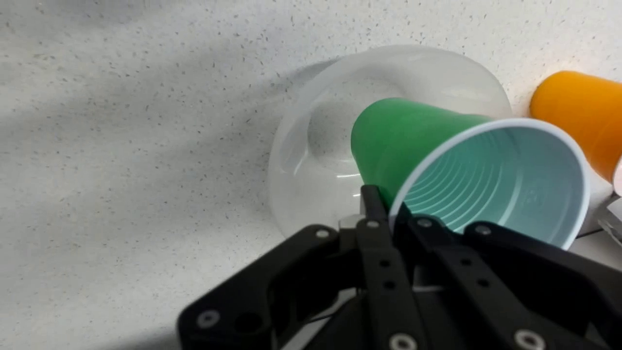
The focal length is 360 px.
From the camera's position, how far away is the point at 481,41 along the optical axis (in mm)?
322

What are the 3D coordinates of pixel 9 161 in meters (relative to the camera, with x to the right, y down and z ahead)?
(-0.251, -0.012, 0.295)

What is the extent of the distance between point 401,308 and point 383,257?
0.02 m

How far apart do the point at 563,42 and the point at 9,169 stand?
0.51m

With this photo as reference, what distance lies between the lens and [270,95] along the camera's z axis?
0.31 m

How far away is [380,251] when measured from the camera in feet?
0.35

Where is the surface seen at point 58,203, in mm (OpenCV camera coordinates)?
(-234, 26, 327)

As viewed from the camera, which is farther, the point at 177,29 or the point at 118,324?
the point at 118,324

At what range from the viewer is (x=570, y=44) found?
34.2cm

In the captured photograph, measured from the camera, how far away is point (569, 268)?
103 mm

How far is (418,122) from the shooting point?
0.17 meters

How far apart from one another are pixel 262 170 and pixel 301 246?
0.799 feet

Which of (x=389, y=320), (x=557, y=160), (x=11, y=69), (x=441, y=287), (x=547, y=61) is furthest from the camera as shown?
(x=547, y=61)

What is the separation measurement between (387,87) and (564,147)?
192mm

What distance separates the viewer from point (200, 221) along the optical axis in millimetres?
373

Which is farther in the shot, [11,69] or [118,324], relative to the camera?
[118,324]

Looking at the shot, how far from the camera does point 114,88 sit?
0.918 ft

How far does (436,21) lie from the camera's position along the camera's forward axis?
0.30 m

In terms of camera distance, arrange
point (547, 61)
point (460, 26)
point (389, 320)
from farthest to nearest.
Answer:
point (547, 61), point (460, 26), point (389, 320)

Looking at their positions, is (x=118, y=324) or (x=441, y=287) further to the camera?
(x=118, y=324)

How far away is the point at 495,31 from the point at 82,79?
1.139 ft

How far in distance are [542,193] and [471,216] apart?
1.60 inches

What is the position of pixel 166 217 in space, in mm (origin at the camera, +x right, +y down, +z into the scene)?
(-148, 42, 361)
